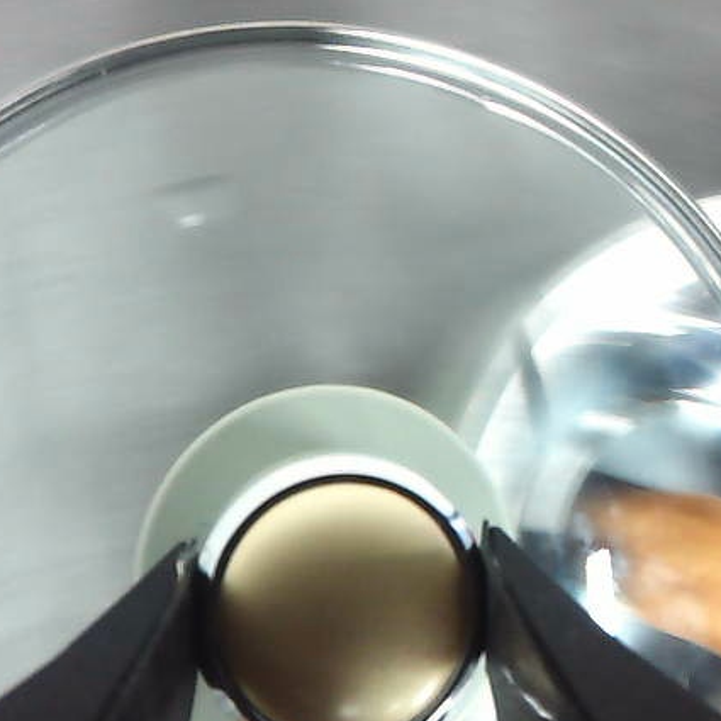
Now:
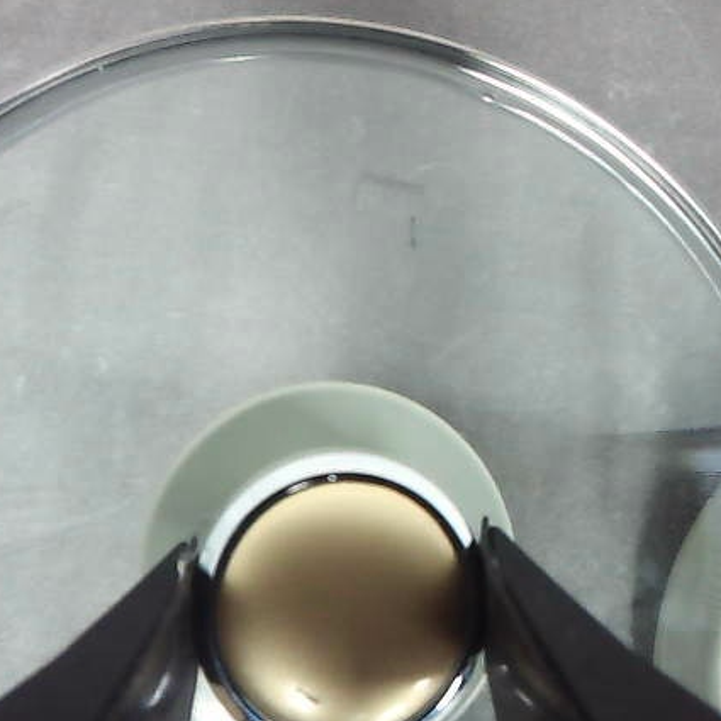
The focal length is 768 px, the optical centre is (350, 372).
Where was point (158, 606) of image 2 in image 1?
on the gripper
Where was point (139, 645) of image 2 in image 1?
on the gripper
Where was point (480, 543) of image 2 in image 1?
on the gripper
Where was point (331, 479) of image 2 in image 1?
moved
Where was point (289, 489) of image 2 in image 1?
moved
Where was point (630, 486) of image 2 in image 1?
hidden
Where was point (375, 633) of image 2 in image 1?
on the gripper
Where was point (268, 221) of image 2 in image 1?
out of view
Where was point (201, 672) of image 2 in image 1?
moved
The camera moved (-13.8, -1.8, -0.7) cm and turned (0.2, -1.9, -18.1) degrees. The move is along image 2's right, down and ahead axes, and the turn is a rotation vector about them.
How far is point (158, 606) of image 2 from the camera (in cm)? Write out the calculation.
Match in image 1: it moves with the camera, so can't triangulate
Depth ≈ 9.4 cm
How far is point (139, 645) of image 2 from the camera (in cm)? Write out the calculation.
Match in image 1: it moves with the camera, so can't triangulate
Depth ≈ 8.4 cm
